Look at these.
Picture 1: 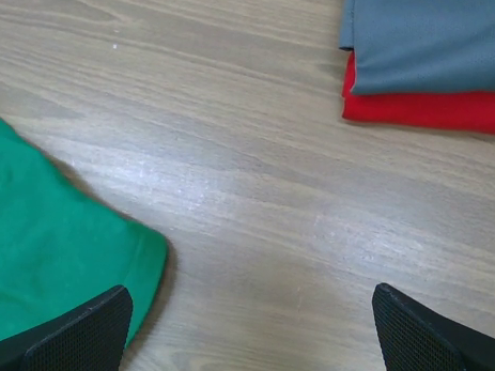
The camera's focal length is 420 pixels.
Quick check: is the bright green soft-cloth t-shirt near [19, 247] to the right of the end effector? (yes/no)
No

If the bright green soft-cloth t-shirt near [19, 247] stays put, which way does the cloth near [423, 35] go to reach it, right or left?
left

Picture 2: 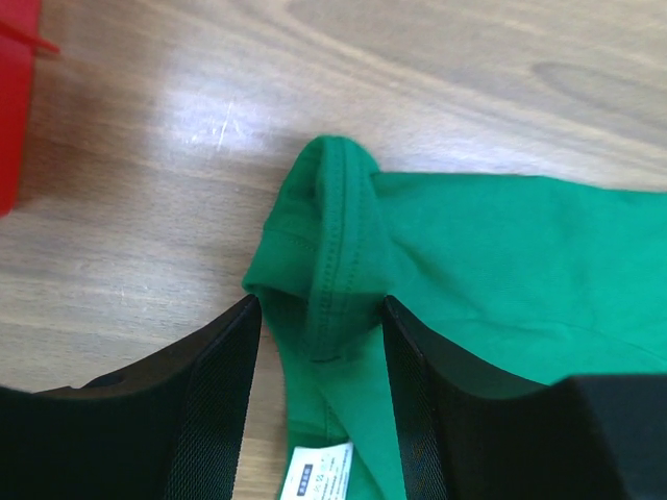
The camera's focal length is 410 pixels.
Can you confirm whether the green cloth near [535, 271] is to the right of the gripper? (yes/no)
Yes

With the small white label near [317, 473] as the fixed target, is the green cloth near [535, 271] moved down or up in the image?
down

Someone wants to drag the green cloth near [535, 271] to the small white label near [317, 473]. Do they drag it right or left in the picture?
left

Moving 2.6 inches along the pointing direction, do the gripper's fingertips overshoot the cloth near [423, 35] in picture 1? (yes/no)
No

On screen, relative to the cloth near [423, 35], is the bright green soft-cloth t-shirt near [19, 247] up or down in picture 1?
down

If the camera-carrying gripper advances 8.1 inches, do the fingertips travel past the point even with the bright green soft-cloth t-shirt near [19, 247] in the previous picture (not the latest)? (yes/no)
Yes

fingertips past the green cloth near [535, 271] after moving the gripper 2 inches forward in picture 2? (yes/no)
Yes

